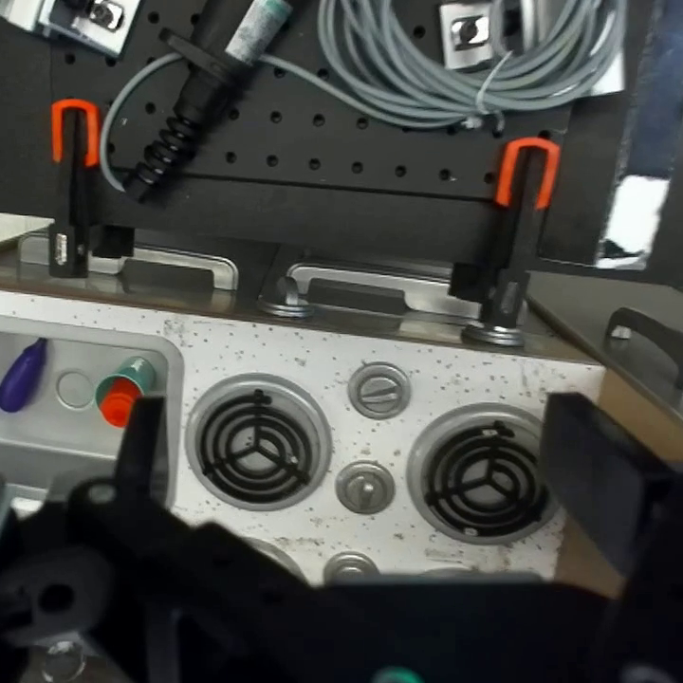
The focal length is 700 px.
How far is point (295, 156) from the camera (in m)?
0.428
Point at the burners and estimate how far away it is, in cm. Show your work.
Location: (258, 446)
Edges: (189, 443), (328, 443)
Size in the image = 328 - 189 = 139 px
Physical size: about 12.5 cm
Distance from the camera = focal length * physical size / size in the image = 700 * 12.5 / 139 = 62.9 cm
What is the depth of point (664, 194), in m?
0.421
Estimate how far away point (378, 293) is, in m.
0.708
